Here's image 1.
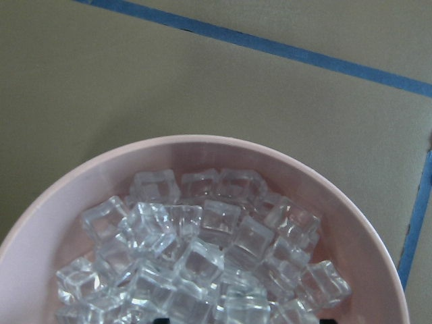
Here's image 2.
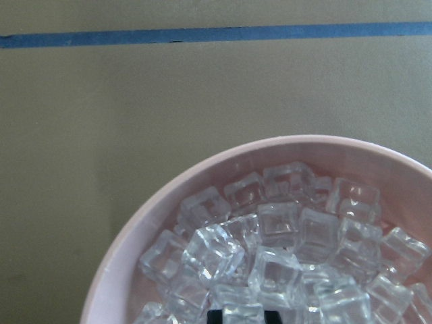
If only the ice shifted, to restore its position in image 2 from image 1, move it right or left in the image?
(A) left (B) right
B
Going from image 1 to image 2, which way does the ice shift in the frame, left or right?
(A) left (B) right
B
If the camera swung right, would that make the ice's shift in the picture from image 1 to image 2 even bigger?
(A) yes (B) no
B
